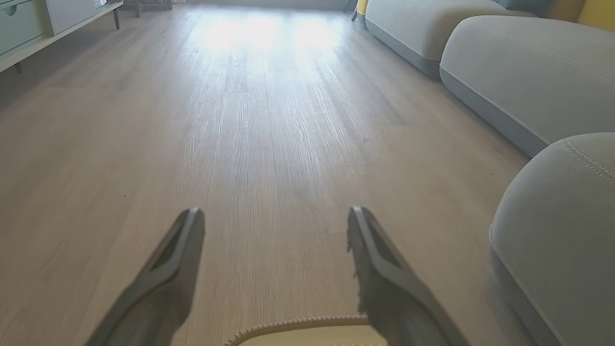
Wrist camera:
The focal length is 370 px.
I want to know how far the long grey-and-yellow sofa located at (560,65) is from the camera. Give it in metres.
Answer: About 1.071 metres.
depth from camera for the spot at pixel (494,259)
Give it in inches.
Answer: I'd estimate 27.6 inches.
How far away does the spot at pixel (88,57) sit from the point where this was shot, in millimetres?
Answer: Roughly 1736 millimetres.
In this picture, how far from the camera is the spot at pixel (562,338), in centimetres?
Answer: Approximately 53.3 centimetres.
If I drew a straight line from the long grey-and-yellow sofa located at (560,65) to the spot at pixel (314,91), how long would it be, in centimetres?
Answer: ~85.5 centimetres
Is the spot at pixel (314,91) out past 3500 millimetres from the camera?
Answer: no
